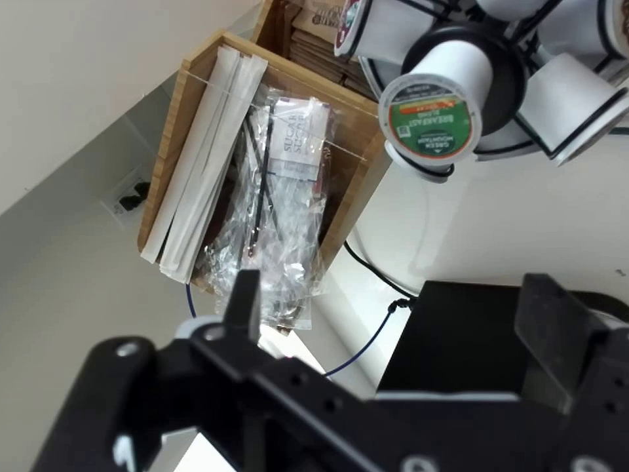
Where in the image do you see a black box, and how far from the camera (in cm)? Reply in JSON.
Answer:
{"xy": [458, 334], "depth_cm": 84.2}

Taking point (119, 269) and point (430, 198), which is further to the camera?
point (119, 269)

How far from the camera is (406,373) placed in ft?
2.74

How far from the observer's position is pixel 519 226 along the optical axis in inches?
29.77

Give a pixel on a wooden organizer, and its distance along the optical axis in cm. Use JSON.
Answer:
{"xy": [357, 196], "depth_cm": 38.1}

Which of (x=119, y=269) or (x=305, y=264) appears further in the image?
(x=119, y=269)

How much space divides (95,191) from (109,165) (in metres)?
0.05

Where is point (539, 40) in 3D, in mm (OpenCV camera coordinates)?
(123, -108, 269)

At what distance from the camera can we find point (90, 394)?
0.09 metres

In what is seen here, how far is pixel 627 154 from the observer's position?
23.27 inches

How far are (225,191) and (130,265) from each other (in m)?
0.56

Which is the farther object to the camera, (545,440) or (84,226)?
(84,226)

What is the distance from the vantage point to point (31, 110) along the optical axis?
365 mm

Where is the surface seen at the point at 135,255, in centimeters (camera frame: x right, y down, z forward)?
(-34.6, 3.7, 91.8)

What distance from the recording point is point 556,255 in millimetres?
758

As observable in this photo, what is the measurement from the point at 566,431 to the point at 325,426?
3.8 cm

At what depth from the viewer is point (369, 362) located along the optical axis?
4.563 feet

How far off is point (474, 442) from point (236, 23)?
526 millimetres

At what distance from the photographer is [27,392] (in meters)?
0.80
